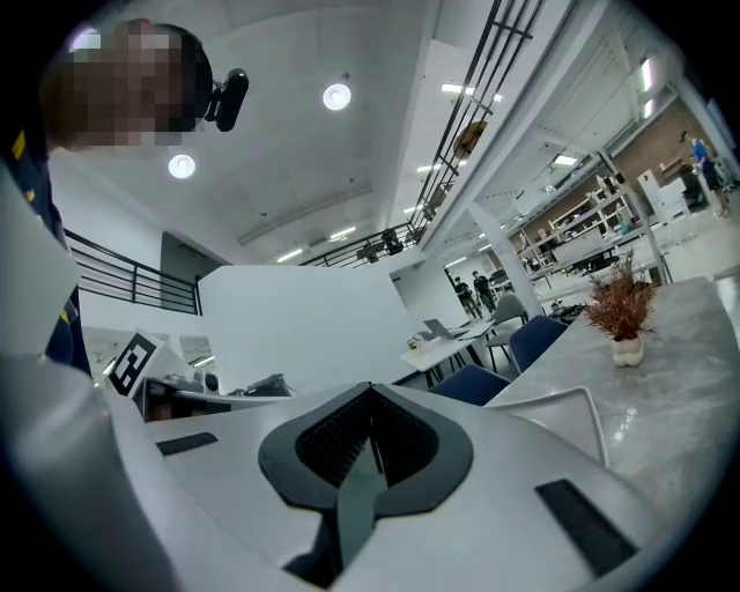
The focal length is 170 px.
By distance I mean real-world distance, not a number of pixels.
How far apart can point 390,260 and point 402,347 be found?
248.3cm

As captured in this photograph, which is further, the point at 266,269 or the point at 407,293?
the point at 407,293

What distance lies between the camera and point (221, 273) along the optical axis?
9.215ft

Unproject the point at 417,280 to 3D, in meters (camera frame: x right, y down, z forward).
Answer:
(1.446, -0.646, 5.477)

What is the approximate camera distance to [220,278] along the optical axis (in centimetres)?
279.6

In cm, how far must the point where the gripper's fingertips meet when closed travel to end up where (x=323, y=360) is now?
293.0

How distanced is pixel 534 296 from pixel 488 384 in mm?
2555

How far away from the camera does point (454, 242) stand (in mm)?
4835

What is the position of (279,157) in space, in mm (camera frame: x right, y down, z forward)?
(-2338, -3560, 3306)

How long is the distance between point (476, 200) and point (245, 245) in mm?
6989

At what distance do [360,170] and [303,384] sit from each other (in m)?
5.912

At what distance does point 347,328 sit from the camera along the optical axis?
9.523 feet

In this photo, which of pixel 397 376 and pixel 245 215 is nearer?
pixel 397 376

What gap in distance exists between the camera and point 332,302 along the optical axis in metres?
2.937

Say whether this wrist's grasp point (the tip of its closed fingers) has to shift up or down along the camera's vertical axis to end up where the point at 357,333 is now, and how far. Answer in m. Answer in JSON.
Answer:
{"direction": "down", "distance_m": 0.512}

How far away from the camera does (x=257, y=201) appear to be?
413.1cm

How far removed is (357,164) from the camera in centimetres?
448.1

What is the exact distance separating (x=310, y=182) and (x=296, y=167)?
67.6 centimetres

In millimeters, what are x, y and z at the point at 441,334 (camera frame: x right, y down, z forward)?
(617, 311, 1505)

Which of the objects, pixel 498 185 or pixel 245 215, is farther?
pixel 245 215

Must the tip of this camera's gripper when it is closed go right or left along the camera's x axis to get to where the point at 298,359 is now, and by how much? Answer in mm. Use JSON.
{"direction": "left", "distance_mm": 1230}

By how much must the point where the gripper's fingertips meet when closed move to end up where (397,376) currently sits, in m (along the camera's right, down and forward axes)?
(0.431, 1.284, 2.800)

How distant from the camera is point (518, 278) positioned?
7.254 ft

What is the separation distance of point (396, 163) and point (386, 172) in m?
0.598

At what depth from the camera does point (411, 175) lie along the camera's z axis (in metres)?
5.198
